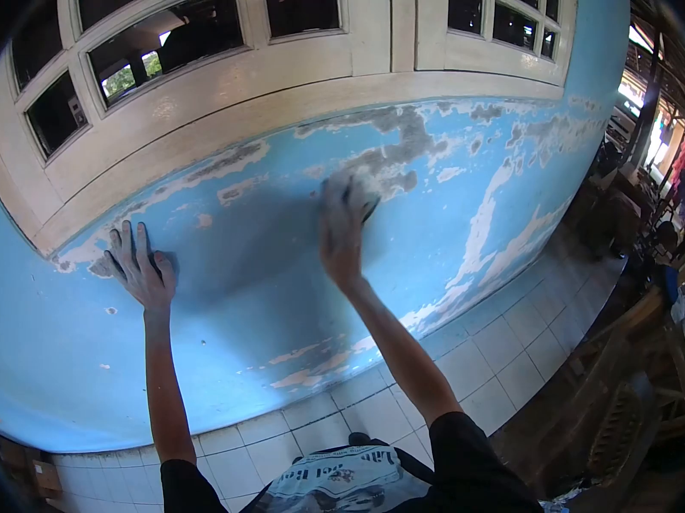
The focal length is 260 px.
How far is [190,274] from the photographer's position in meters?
0.37

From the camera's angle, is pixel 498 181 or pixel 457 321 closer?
pixel 498 181

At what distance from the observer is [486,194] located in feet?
2.02

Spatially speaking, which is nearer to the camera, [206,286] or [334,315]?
[206,286]

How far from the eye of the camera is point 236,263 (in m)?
0.41

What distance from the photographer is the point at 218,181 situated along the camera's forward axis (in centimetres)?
29.5

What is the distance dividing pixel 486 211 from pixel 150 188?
2.521 feet

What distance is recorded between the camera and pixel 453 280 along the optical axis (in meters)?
0.94

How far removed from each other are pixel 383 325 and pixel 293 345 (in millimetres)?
453

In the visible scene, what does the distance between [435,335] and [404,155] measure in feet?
4.48

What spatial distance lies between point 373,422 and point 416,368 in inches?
44.88

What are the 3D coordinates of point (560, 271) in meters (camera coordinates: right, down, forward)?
(2.013, 0.129, 1.817)

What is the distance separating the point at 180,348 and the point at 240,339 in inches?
6.10

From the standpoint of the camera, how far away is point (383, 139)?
1.174ft

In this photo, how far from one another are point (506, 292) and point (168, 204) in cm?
199.3

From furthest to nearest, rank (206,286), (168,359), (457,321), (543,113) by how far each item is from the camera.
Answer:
1. (457,321)
2. (543,113)
3. (206,286)
4. (168,359)

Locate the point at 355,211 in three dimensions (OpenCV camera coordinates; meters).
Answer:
(0.020, -0.067, 0.391)

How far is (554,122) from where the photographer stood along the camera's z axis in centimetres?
50.3

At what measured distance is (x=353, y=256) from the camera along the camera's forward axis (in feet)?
1.32

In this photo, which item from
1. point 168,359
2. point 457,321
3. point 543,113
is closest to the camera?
point 168,359

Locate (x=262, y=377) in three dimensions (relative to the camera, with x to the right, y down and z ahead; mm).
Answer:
(-288, 431, 840)

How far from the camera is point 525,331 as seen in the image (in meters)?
1.43

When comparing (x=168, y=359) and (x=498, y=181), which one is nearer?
(x=168, y=359)
